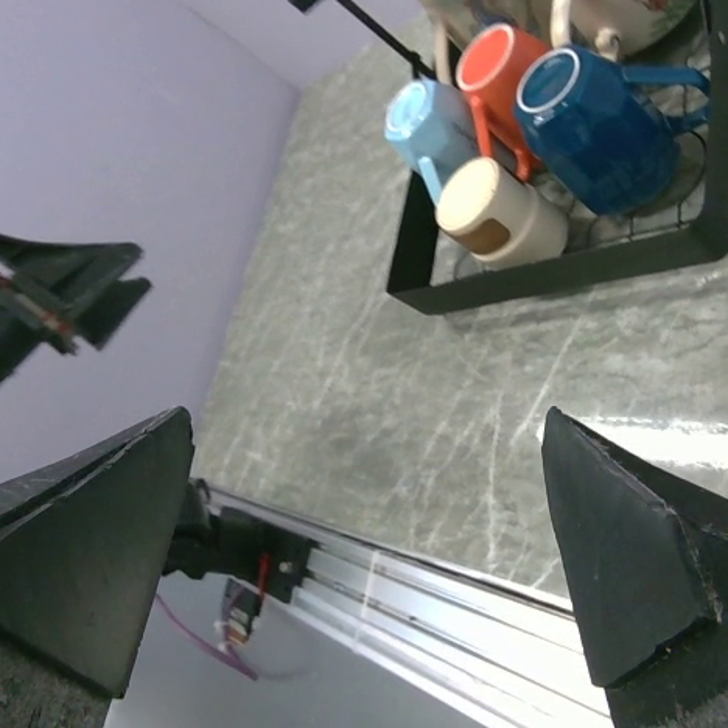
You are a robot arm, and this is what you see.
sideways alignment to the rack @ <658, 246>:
right: 0.179 m
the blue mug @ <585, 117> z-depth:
0.391 m
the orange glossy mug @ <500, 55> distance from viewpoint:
0.468 m
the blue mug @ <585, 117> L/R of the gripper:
right
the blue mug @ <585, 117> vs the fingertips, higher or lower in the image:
higher
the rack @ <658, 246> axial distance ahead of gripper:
0.221 m
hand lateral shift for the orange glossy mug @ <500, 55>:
right: 0.090 m
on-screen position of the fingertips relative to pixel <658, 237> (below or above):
below
